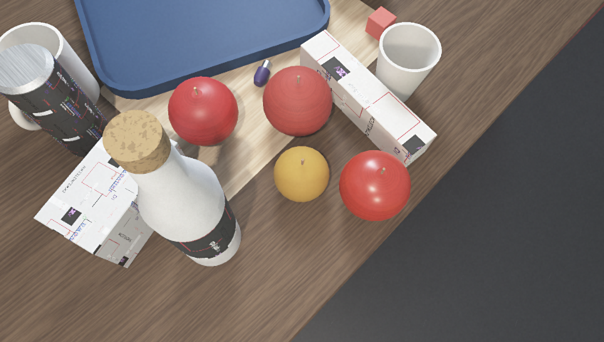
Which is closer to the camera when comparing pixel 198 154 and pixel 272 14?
pixel 198 154

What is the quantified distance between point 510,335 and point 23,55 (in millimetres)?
1293

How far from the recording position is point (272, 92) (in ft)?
1.341

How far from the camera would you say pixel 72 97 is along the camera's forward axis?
0.364m

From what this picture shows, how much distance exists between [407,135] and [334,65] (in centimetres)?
11.7

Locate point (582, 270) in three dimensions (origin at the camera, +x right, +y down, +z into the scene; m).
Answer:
(0.873, 0.309, 1.204)

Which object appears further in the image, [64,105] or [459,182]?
[459,182]

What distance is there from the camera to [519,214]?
126.8 cm

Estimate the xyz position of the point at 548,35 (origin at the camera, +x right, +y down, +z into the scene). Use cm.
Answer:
(34.2, -18.8, 53.7)

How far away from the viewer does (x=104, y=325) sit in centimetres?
37.5

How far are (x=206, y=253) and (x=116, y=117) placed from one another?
0.567 feet

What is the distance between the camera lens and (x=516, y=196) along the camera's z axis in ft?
4.243

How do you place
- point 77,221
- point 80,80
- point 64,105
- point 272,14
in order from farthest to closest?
1. point 272,14
2. point 80,80
3. point 64,105
4. point 77,221

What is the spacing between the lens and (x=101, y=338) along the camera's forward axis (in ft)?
1.216

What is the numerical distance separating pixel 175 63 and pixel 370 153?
0.277 m

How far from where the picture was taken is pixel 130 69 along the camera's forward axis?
48.6 cm

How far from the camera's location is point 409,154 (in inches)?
16.15
